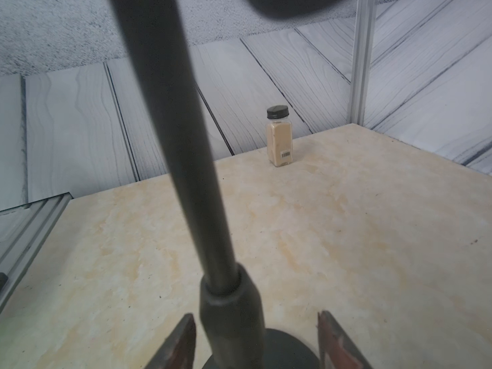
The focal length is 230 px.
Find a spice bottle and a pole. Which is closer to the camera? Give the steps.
Spice bottle: pixel (278, 137), depth ~ 44.1 cm
Pole: pixel (183, 147), depth ~ 4.8 cm
Depths: 4.8 < 44.1
Answer: pole
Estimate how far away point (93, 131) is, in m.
0.43
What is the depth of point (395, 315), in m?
0.21
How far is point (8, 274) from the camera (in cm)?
30.6
